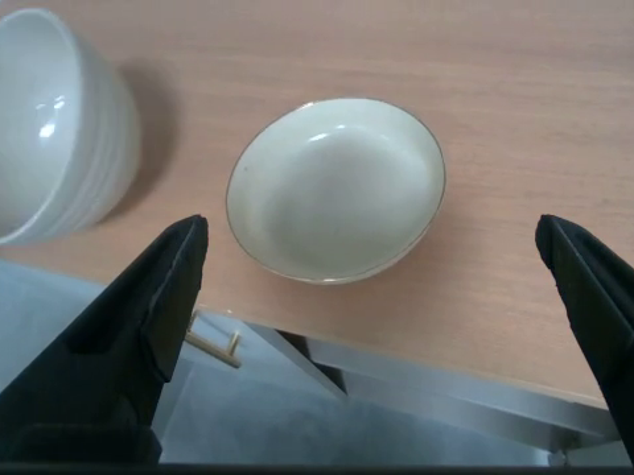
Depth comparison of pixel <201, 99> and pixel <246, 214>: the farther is pixel <201, 99>.
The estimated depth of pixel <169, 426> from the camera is 103.3cm.
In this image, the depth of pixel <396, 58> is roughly 30.6cm.
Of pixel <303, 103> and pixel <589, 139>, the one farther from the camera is pixel <303, 103>.
